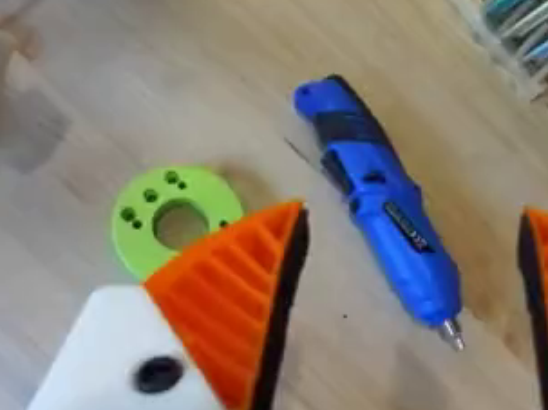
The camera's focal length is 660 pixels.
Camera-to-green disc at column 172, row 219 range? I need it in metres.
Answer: 0.490
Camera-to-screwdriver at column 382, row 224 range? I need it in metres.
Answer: 0.463
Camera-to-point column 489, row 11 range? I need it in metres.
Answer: 0.530
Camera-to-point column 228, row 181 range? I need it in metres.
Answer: 0.503
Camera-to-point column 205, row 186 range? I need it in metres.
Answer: 0.480
